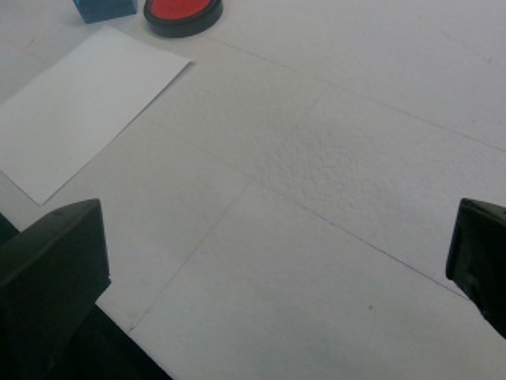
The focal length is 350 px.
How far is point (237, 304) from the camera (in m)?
0.17
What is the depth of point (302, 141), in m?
0.22
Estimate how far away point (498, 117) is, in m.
0.21
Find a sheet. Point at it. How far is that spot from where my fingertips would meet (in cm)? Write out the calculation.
Where the fingertips would meet: pixel (271, 209), depth ~ 11.2 cm
Sheet: pixel (75, 106), depth ~ 26.1 cm
Ahead = object depth - fingertip depth = 26.1 - 11.2 = 14.9 cm
Right of the fingertips ~ -13.8 cm
Down from the fingertips ~ -6.9 cm
Total distance = sqrt(ahead**2 + right**2 + down**2) = sqrt(14.9**2 + (-13.8)**2 + (-6.9)**2) = 21.4 cm
